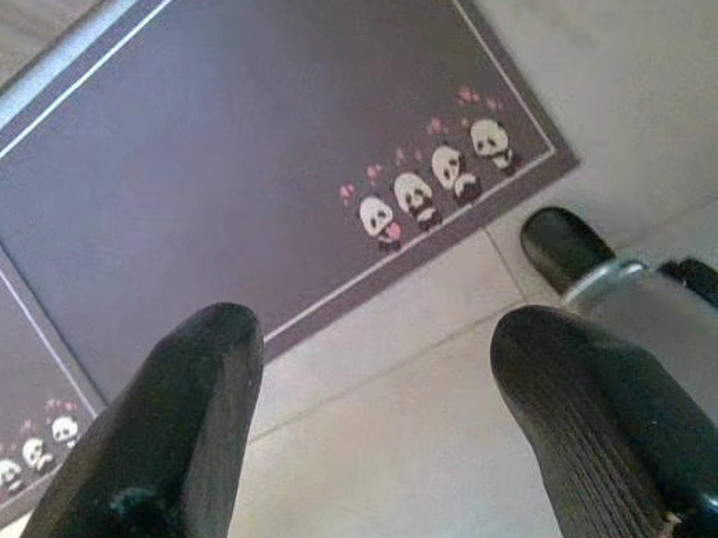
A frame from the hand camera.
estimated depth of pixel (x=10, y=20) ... 60.2 cm
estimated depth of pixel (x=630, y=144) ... 59.2 cm
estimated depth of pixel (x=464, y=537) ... 66.4 cm
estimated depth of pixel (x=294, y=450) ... 69.7 cm
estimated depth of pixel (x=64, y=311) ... 73.1 cm
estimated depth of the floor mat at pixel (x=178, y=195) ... 68.0 cm
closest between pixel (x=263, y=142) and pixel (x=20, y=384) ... Pixel (x=263, y=142)
